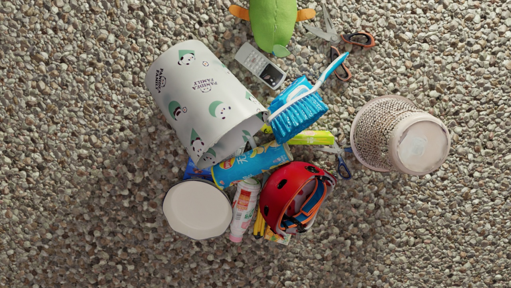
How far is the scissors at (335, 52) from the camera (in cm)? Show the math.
Opposite edges: (322, 5), (375, 44)
Physical size across the line of sight ≈ 18.1 cm
Size in pixels = sqrt((375 - 322)^2 + (44 - 5)^2) = 66 px
Focal length ≈ 370 px
Depth = focal length * physical size / size in pixels = 370 * 18.1 / 66 = 101.5 cm
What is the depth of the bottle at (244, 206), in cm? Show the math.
Opposite edges: (251, 177), (234, 242)
Physical size across the line of sight ≈ 19.6 cm
Size in pixels = sqrt((251 - 234)^2 + (242 - 177)^2) = 67 px
Depth = focal length * physical size / size in pixels = 370 * 19.6 / 67 = 108.2 cm
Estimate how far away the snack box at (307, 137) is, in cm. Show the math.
Opposite edges: (287, 141), (334, 141)
Physical size across the line of sight ≈ 13.0 cm
Size in pixels = 334 - 287 = 47 px
Depth = focal length * physical size / size in pixels = 370 * 13.0 / 47 = 102.3 cm
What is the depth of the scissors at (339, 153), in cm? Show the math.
Opposite edges: (318, 147), (348, 179)
Physical size across the line of sight ≈ 13.0 cm
Size in pixels = sqrt((348 - 318)^2 + (179 - 147)^2) = 44 px
Depth = focal length * physical size / size in pixels = 370 * 13.0 / 44 = 109.3 cm
